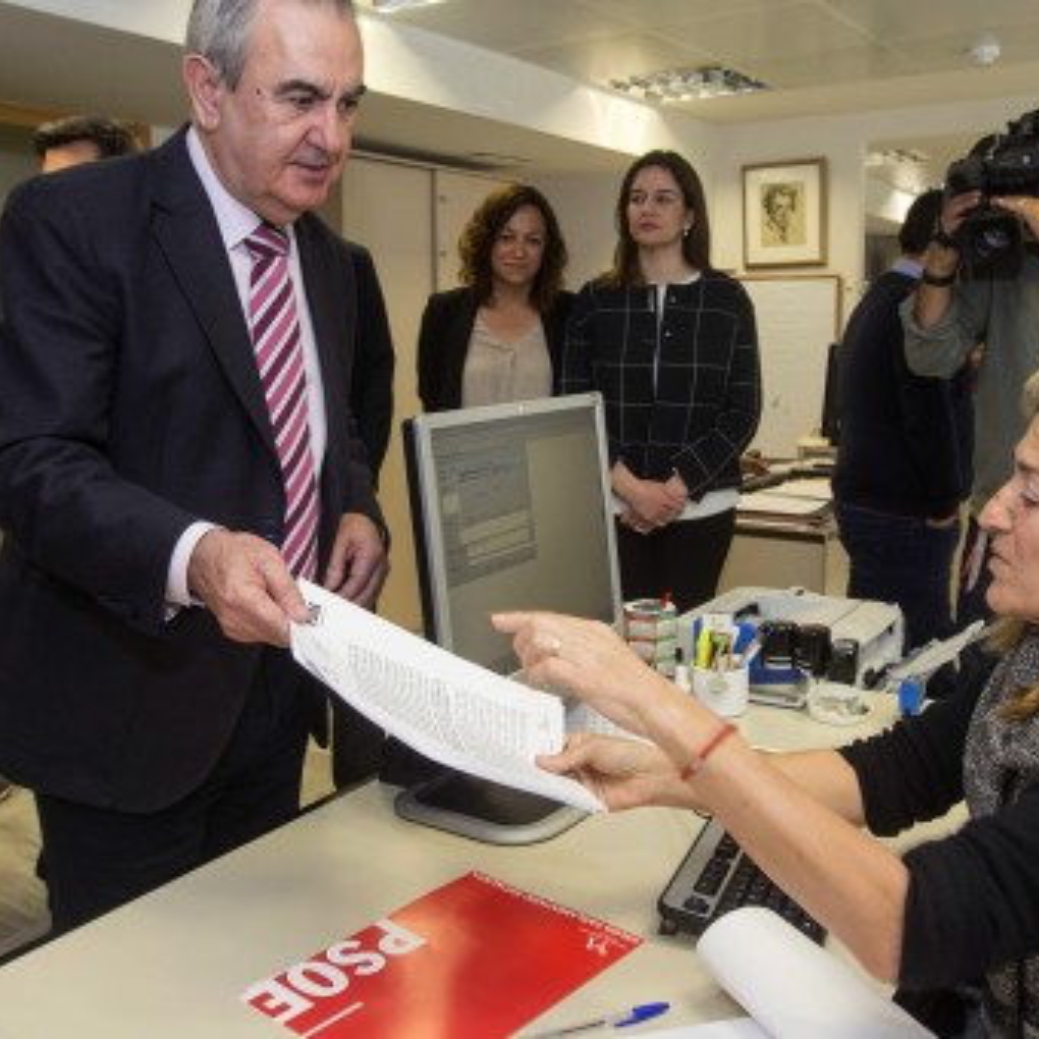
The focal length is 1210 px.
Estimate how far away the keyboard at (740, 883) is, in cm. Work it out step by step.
Opposite edges: (658, 931), (826, 932)
Actual size ≈ 16.6 cm
Size in the image = √((826 − 658)² + (932 − 931)²) = 168 px
Distance = focal length × actual size / size in the image = 1210 × 16.6 / 168 = 119.6 cm
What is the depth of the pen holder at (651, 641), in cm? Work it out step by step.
Opposite edges: (665, 599), (665, 675)
Actual size ≈ 11.7 cm
Size in the image = 675 − 599 = 76 px
Distance = focal length × actual size / size in the image = 1210 × 11.7 / 76 = 186.3 cm
